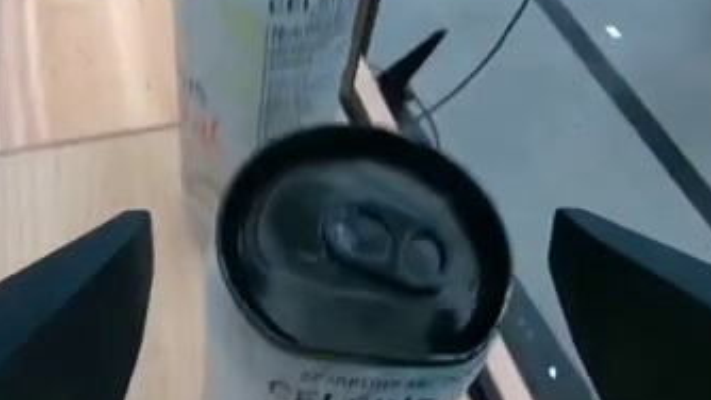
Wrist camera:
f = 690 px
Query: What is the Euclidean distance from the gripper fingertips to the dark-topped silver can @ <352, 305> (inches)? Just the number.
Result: 0.4
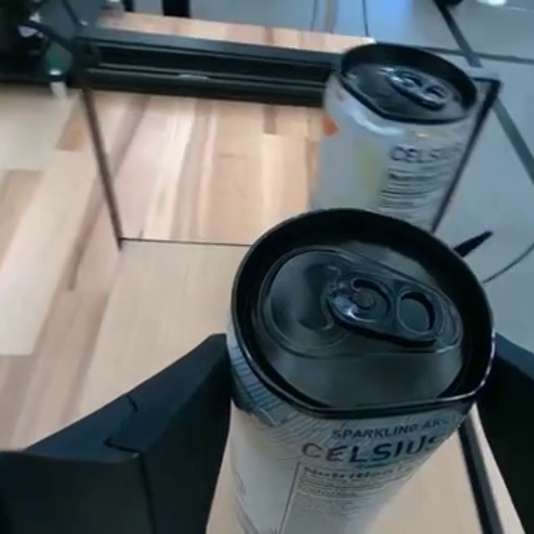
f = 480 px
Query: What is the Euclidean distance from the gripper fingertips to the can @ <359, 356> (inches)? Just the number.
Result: 0.5
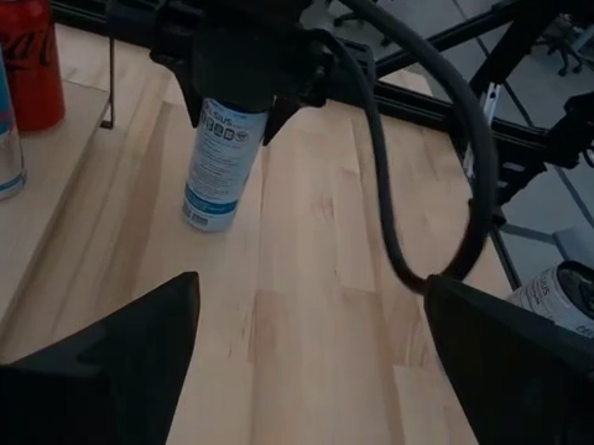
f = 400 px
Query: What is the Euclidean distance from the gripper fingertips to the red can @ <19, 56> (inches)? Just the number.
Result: 13.0
